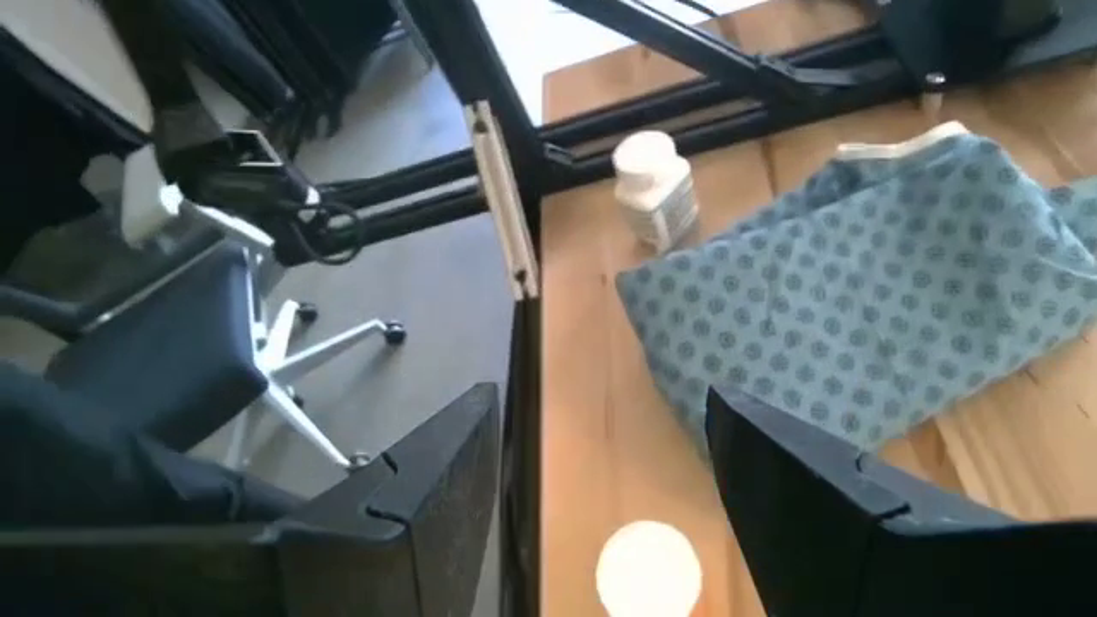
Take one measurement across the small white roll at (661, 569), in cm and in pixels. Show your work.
Real span ≈ 4.5 cm
Edge pixels: (597, 569), (700, 569)
Apparent span = 700 − 597 = 103 px
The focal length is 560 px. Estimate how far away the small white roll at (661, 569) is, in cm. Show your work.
Distance = focal length × real span / apparent span = 560 × 4.5 / 103 = 24.5 cm
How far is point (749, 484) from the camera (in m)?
0.086
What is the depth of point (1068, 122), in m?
0.363
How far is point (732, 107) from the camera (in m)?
0.459
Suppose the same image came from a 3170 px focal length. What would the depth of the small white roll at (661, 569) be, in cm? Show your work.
Distance = focal length × real span / apparent span = 3170 × 4.5 / 103 = 138.5 cm
